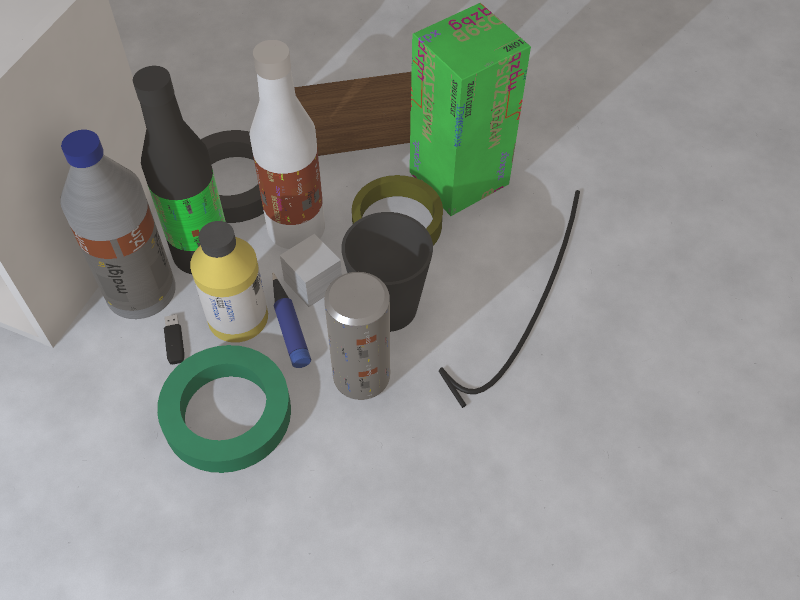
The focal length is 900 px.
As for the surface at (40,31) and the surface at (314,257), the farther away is the surface at (314,257).
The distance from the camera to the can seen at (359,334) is 72.7cm.
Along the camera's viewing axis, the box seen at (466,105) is 82.1cm out.
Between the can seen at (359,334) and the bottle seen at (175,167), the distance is 22.2cm.
